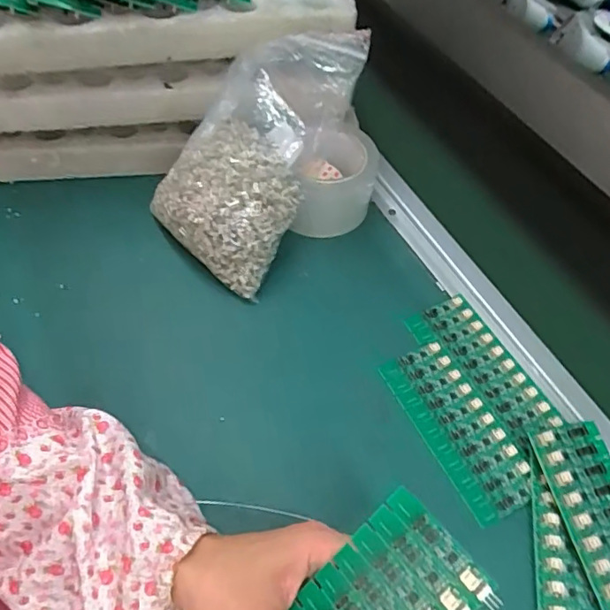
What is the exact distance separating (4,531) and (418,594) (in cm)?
23.0

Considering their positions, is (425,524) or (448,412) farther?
(448,412)

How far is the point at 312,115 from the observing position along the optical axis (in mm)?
389

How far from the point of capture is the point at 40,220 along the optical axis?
0.49 meters

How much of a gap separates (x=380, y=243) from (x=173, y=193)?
0.20m

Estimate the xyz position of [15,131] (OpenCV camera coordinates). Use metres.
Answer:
(-0.270, -0.162, 0.473)

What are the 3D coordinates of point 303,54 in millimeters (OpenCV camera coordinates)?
(-1, -190, 385)

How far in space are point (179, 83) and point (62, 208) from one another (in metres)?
0.17

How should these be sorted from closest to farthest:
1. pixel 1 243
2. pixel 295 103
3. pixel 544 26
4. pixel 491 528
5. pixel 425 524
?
pixel 425 524, pixel 491 528, pixel 295 103, pixel 1 243, pixel 544 26

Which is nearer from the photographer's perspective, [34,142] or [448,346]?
[448,346]

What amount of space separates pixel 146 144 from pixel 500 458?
1.406ft

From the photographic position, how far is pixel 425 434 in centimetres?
38.9

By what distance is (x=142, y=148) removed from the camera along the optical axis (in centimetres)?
50.7

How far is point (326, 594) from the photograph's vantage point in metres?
0.27

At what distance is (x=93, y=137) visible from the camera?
1.616 feet

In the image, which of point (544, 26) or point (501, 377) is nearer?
point (501, 377)

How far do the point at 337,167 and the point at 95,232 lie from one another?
0.25 metres

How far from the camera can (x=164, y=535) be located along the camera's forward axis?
0.894 feet

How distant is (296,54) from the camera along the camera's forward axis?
377mm

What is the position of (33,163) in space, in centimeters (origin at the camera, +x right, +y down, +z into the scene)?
(-26.5, -13.8, 49.5)

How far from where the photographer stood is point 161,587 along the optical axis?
266 millimetres

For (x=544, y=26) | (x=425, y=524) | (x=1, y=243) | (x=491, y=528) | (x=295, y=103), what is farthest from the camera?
(x=544, y=26)

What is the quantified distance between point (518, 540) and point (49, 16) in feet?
1.76
